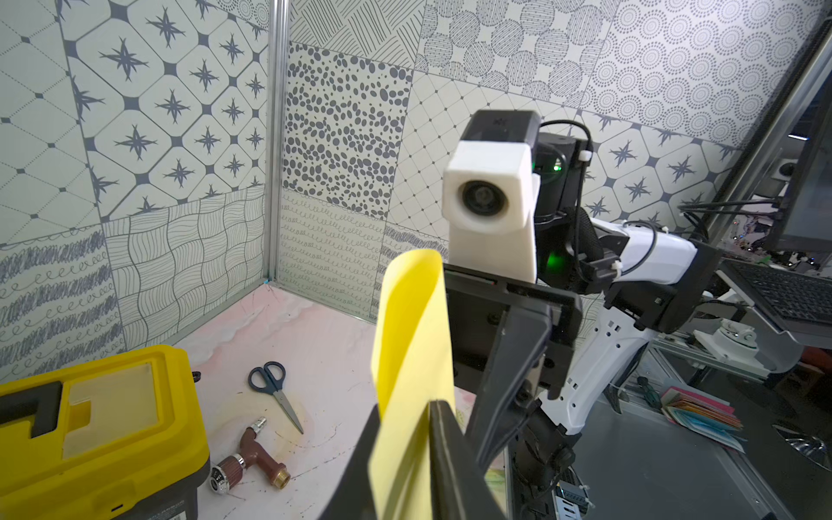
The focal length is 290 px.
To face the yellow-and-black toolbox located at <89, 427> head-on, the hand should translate 32.6 centimetres left and 19.4 centimetres down.
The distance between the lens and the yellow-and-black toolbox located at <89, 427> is 29.6 centimetres.
